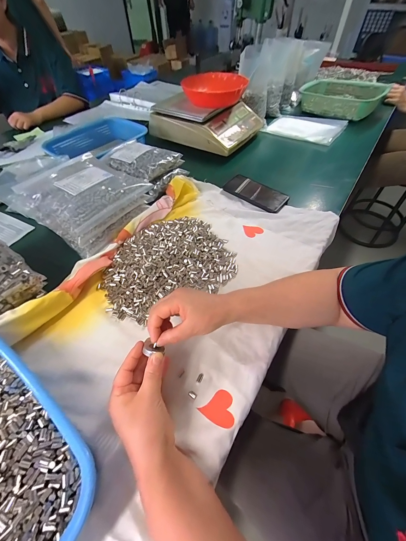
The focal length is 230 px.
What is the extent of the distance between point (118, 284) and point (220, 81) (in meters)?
0.79

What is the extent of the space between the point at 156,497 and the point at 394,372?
0.884 ft

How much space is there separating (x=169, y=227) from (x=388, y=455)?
0.48 metres

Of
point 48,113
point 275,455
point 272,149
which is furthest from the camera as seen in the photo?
point 48,113

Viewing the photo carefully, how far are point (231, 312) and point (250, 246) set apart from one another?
219mm

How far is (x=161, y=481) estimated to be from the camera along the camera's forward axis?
0.733ft

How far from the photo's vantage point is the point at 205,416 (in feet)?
0.99

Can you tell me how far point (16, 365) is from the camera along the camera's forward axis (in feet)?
0.93

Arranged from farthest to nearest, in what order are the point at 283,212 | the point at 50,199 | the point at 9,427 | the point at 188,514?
the point at 283,212, the point at 50,199, the point at 9,427, the point at 188,514

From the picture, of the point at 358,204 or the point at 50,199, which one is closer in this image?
the point at 50,199

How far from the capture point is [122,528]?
0.24 m

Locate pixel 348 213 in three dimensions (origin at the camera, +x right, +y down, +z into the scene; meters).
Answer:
(0.967, -0.375, 1.516)

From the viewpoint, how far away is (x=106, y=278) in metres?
0.44

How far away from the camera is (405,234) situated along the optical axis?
4.800 feet

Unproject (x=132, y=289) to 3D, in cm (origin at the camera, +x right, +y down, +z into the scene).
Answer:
(-12.9, 3.5, 41.8)

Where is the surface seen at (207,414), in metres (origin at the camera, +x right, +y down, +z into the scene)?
(0.006, 0.190, 0.303)

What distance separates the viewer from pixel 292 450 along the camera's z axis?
0.40 m

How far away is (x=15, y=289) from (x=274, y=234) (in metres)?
0.48

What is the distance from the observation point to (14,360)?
0.944ft

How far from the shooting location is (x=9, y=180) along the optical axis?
545 mm

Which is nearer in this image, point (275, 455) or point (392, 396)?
point (392, 396)

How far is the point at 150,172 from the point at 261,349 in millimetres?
442

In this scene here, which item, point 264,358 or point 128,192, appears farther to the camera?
point 128,192
